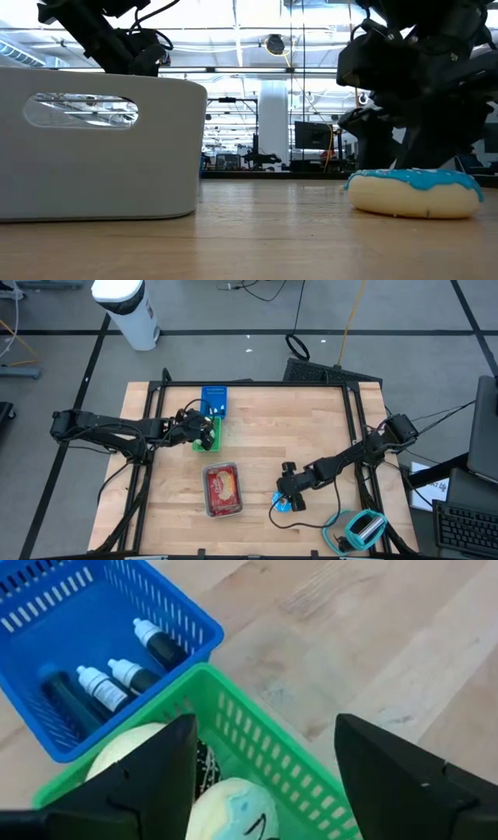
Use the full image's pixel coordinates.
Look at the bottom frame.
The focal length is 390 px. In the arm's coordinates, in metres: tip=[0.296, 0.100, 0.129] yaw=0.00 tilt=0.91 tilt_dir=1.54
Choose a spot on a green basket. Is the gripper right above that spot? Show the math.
Green basket: at (288, 765)
Where the gripper would land: (248, 788)
Gap right in the picture ≈ 0.023 m
Gap up in the picture ≈ 0.019 m
Picture right, in the arm's axes = (cos(yaw), sin(yaw)) = (cos(0.00), sin(0.00)) = (1.000, 0.000)
Picture up, in the arm's axes = (-sin(yaw), cos(yaw)) = (0.000, 1.000)
Move = gap right × picture right + gap up × picture up = 0.023 × (1.000, 0.000) + 0.019 × (0.000, 1.000) = (0.023, 0.019) m
New position = tip + move = (0.296, 0.100) + (0.023, 0.019) = (0.319, 0.119) m
Length of the move = √(0.023² + 0.019²) = 0.030 m
Lined up (within 0.02 m)? 0.030 ≥ 0.02, so no
